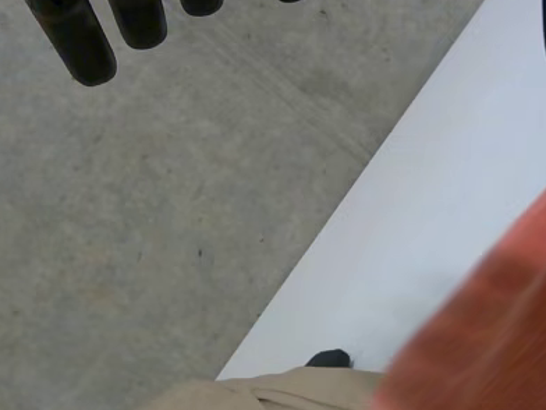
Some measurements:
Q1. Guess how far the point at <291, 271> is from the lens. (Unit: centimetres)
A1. 64 centimetres

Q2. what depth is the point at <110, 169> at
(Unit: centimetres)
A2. 60 centimetres

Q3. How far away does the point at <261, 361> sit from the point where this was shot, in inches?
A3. 21 inches

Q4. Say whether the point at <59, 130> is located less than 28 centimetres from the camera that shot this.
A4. no

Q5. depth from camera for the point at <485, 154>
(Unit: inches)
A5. 16 inches

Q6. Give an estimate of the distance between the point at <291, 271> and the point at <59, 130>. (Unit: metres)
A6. 0.30 metres

